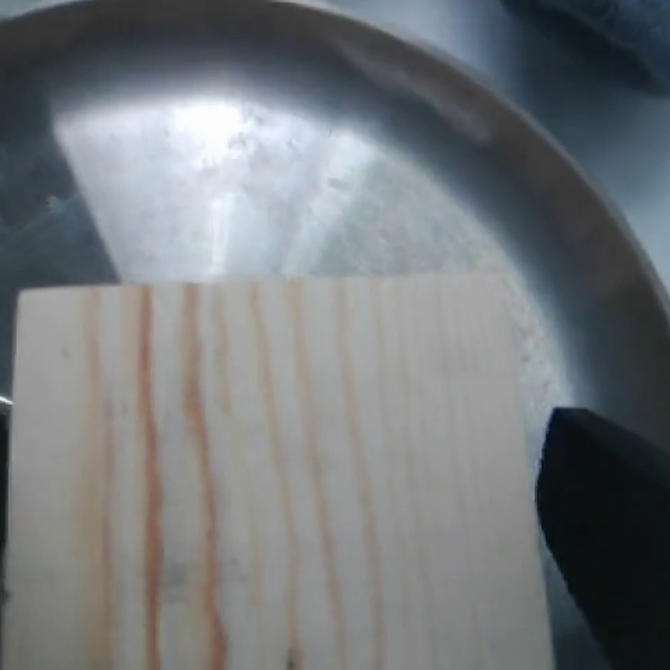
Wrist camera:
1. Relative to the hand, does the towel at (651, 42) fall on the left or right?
right
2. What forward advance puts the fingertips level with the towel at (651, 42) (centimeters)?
approximately 9.8 cm
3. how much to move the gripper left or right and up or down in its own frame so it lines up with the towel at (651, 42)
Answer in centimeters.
10.0 cm to the right, 7.2 cm up
